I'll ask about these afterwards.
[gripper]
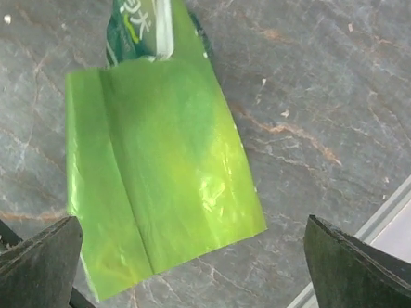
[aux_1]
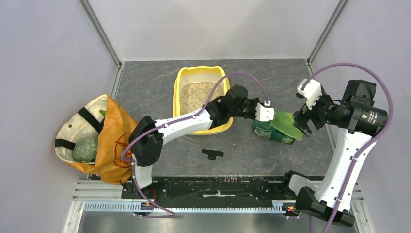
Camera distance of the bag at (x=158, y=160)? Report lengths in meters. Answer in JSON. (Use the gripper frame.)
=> {"value_m": 0.236}
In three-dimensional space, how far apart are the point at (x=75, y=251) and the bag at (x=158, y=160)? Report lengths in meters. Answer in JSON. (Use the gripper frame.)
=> {"value_m": 0.101}
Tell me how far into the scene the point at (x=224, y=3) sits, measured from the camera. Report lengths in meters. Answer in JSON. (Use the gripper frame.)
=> {"value_m": 0.475}
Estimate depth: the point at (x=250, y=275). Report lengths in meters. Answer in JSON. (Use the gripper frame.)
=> {"value_m": 0.487}
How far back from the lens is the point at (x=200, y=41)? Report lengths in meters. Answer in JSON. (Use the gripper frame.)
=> {"value_m": 0.256}
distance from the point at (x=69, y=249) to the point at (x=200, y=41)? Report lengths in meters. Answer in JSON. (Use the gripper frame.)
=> {"value_m": 0.165}
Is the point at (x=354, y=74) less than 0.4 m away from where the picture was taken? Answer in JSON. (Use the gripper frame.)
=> {"value": false}
